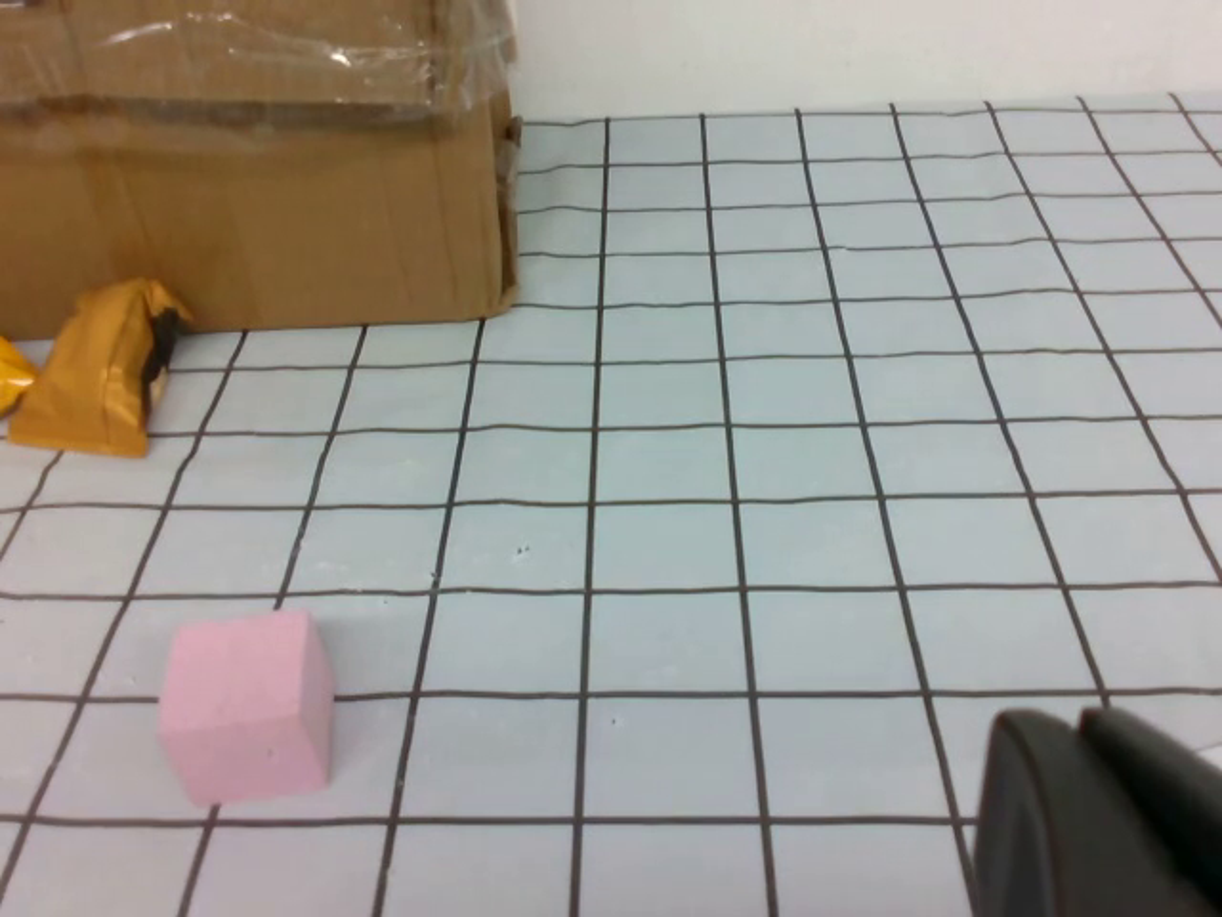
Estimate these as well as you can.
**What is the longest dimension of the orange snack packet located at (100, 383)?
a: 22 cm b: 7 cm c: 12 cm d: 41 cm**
b: 7 cm

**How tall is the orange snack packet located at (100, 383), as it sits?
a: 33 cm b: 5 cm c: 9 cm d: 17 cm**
b: 5 cm

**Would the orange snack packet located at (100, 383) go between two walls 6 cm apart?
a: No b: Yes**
b: Yes

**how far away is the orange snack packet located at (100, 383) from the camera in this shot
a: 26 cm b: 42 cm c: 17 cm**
b: 42 cm

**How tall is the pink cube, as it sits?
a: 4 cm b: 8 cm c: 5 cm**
a: 4 cm

